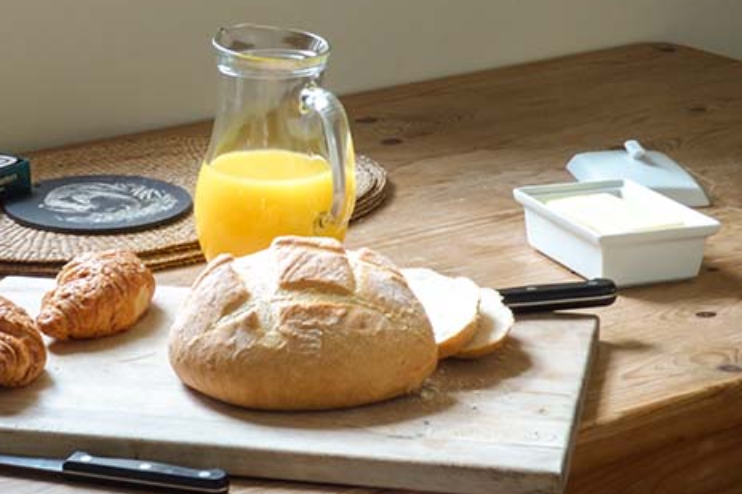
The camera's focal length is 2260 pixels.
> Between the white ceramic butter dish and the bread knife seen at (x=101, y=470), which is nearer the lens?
bread knife
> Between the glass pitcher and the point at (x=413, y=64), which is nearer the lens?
glass pitcher
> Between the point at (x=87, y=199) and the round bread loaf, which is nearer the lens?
round bread loaf
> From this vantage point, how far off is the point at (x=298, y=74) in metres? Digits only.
1.70
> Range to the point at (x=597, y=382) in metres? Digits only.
1.63
